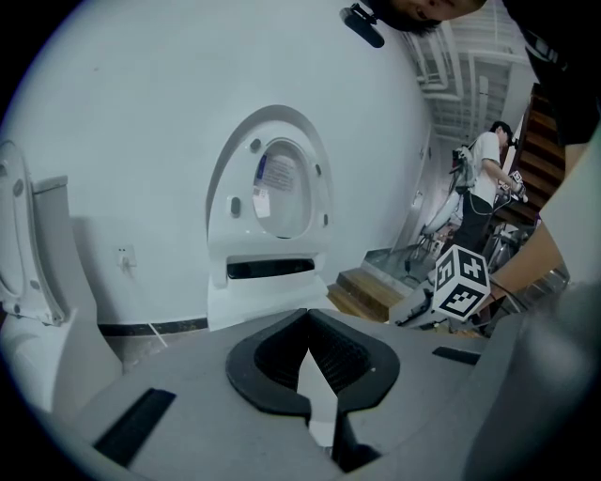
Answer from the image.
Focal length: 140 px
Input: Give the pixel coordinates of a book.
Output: This image doesn't seem to have a book in it.
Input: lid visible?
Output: Yep
